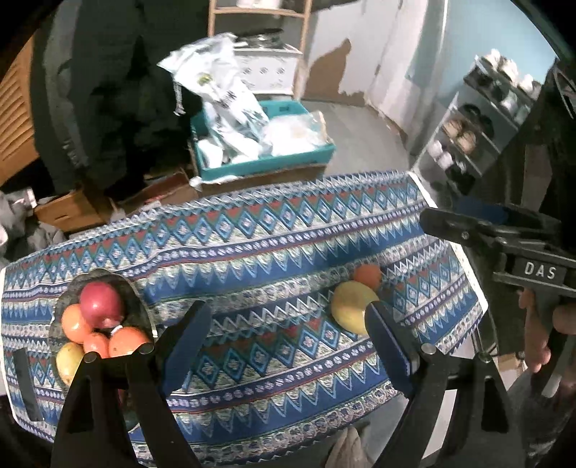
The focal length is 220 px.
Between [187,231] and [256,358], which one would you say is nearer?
[256,358]

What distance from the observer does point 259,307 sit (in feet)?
0.992

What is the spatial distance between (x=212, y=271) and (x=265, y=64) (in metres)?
0.622

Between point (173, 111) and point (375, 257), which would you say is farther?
point (173, 111)

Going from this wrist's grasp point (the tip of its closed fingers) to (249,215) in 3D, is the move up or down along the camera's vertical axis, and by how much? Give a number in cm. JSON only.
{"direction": "up", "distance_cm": 8.0}

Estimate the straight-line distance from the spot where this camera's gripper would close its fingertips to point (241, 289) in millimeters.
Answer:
192

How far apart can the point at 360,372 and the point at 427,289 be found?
8.42 inches

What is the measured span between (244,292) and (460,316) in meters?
0.411

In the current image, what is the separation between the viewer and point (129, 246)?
307mm

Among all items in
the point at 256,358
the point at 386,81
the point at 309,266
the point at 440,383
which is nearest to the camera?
the point at 440,383

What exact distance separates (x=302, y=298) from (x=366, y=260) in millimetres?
142

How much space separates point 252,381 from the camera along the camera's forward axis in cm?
24.0

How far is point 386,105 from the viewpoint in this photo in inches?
55.99

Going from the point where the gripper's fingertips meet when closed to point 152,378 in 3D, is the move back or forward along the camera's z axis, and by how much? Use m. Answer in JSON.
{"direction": "back", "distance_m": 0.076}

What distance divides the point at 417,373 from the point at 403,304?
12.72 inches

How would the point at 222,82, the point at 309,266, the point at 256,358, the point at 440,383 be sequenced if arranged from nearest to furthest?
the point at 440,383, the point at 256,358, the point at 309,266, the point at 222,82

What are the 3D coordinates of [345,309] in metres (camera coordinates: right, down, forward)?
(0.077, 0.087, 0.274)

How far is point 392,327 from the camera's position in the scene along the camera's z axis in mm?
85

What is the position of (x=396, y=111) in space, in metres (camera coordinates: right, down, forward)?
(0.875, -1.045, 1.371)

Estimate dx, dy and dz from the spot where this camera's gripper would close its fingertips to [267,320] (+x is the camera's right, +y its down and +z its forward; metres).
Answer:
(-0.027, 0.074, 0.164)

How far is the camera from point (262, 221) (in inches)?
14.36

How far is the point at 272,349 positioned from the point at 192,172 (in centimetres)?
63.3

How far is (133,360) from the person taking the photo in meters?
0.059

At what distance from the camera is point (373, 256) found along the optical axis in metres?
0.383

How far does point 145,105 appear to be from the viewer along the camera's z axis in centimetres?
39.3

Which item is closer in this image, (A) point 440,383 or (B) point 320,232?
(A) point 440,383

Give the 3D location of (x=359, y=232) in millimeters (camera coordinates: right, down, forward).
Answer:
(138, -20, 400)
